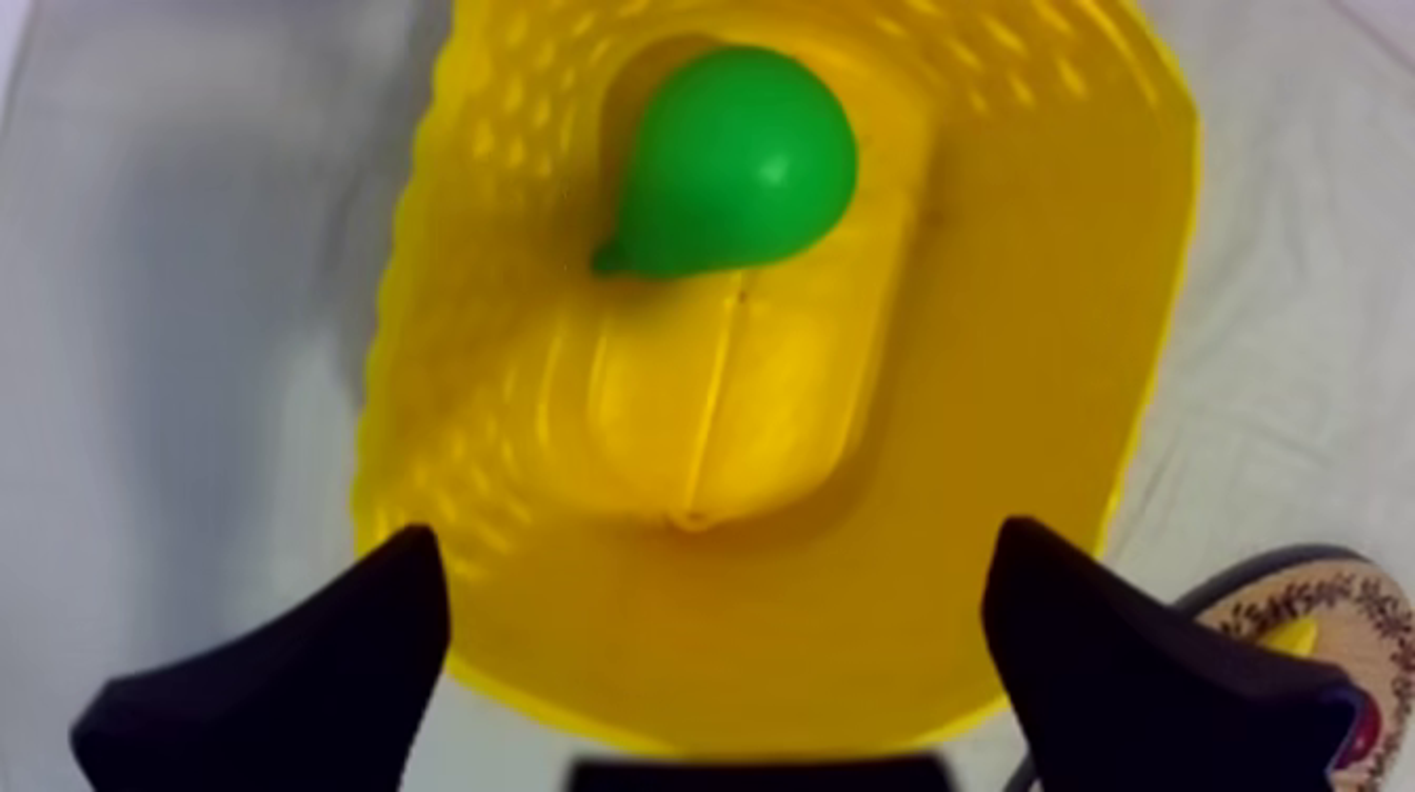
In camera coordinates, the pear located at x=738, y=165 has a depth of 0.210 m.
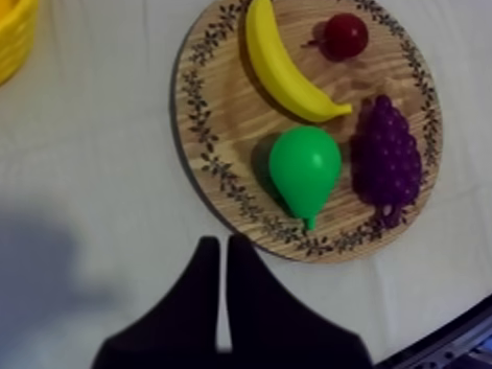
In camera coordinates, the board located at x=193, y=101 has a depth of 0.403 m.
